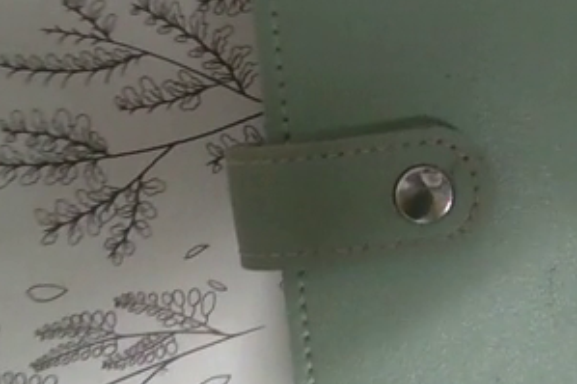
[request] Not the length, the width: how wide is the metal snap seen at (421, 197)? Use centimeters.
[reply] It's about 1.0 cm across.
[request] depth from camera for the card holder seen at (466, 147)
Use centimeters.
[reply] Its depth is about 12.8 cm.
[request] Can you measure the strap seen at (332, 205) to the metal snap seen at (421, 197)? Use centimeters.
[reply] I'd say 1.5 cm.
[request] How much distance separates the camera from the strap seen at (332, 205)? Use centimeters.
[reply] Somewhere near 12.7 cm.
